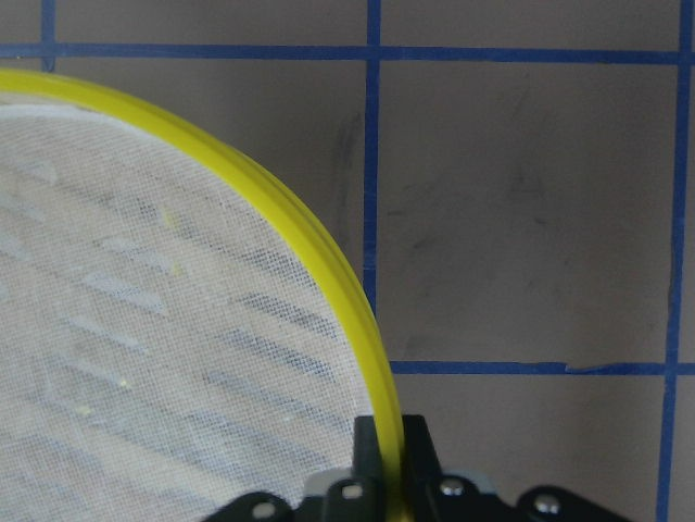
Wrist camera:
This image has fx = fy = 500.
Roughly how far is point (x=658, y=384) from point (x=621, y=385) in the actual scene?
2.9 cm.
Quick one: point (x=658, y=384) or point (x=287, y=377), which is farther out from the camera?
Point (x=658, y=384).
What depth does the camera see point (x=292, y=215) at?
13.2 cm.
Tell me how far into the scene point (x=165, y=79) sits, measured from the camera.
36.9 cm.
